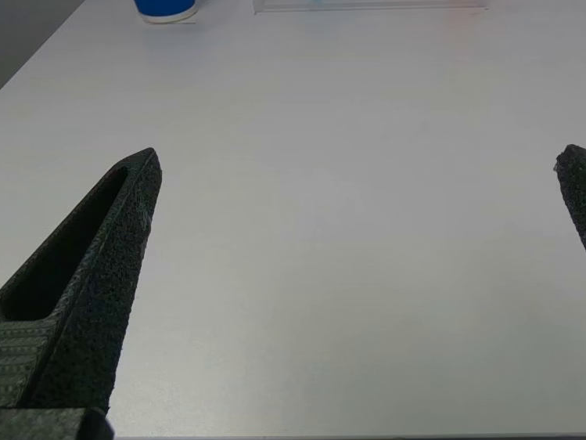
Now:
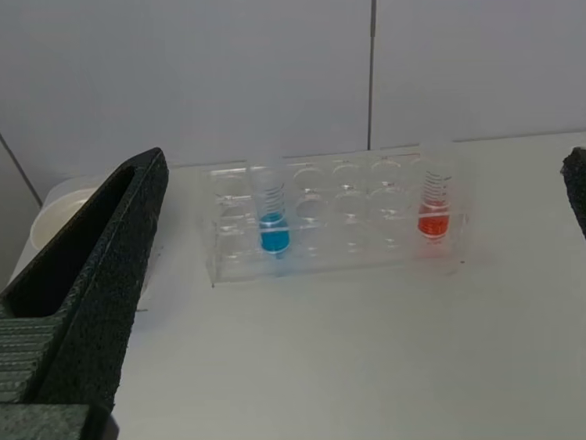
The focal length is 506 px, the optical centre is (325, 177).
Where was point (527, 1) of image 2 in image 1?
out of view
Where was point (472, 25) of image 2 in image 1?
out of view
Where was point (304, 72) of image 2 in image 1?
out of view
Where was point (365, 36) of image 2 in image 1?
out of view
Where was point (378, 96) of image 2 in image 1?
out of view
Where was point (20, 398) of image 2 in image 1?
on the gripper
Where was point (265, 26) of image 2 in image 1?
out of view
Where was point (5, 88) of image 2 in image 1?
out of view
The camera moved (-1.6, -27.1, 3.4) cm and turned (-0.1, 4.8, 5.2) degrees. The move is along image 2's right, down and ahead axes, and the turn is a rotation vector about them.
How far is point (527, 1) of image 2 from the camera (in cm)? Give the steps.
Same point in image 1: out of view, so can't triangulate
Depth by eye ≈ 49.9 cm
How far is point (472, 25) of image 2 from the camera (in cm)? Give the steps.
Same point in image 1: out of view, so can't triangulate
Depth by eye ≈ 51.2 cm
